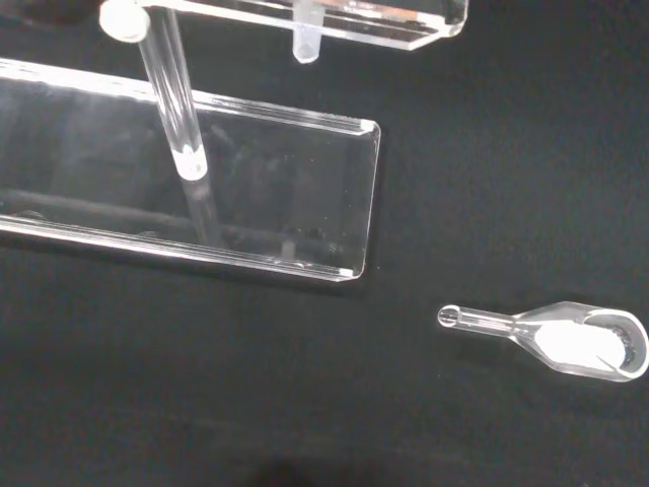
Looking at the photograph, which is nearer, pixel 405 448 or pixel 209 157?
pixel 405 448

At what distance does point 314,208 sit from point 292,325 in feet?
0.217

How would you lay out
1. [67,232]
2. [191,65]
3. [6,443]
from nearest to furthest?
[6,443]
[67,232]
[191,65]

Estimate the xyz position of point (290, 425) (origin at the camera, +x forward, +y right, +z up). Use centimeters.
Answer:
(29.9, -1.8, -8.7)

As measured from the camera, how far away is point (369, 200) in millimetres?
343

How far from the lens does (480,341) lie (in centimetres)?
32.2

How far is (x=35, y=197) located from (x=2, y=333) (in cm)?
7.2

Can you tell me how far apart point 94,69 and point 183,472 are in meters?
0.226

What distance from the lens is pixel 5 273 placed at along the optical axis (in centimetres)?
31.2

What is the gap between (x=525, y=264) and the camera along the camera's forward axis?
33.9cm

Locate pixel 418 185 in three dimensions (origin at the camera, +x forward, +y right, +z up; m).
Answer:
(0.350, 0.052, 0.034)

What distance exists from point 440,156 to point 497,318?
0.098m

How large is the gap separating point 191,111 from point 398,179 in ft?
0.416

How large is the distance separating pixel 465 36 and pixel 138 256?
0.239 m

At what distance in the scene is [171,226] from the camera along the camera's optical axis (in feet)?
1.075

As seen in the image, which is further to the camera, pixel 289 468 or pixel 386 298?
pixel 386 298

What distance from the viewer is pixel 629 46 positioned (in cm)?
39.9

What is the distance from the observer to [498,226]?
13.62 inches

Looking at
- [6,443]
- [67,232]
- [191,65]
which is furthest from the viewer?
[191,65]

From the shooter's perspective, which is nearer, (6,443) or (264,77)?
(6,443)

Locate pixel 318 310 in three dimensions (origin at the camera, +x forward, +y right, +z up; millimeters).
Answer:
(320, -4, -34)

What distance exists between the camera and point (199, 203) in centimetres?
33.3

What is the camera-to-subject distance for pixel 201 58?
0.366 m
